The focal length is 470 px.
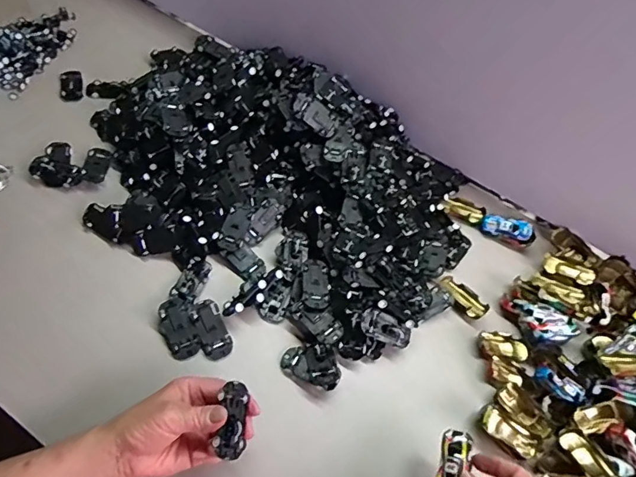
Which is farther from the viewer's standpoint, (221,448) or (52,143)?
(52,143)

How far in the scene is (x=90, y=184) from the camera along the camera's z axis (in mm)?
582

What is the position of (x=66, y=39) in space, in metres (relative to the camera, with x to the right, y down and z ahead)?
(-0.396, -0.313, 0.716)

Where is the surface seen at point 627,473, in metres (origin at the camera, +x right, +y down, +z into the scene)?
(0.309, 0.235, 0.491)

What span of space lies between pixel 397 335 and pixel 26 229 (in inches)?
17.97

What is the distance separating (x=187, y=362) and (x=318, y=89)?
37.0cm

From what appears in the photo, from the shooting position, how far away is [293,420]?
49.0 centimetres

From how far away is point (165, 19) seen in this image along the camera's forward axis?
0.799m

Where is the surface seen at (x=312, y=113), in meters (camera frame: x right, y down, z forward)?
(-0.007, -0.155, 0.588)

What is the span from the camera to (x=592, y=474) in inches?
18.62

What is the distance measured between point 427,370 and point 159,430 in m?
0.294

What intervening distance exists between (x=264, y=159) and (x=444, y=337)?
1.014 ft

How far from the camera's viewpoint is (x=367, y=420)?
502 mm

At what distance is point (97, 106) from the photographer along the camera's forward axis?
65.9cm

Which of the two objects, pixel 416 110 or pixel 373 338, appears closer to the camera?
pixel 373 338

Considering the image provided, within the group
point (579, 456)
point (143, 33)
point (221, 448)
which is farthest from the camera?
point (143, 33)

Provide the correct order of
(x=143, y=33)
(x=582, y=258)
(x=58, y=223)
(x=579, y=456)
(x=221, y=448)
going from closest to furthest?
(x=221, y=448)
(x=579, y=456)
(x=58, y=223)
(x=582, y=258)
(x=143, y=33)

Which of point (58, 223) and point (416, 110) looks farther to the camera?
point (416, 110)

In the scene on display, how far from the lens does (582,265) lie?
63.7cm

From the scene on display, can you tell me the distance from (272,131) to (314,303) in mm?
233

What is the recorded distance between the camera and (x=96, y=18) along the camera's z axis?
0.763 metres

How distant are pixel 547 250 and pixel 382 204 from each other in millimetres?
244

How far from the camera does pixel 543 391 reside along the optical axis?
538 mm
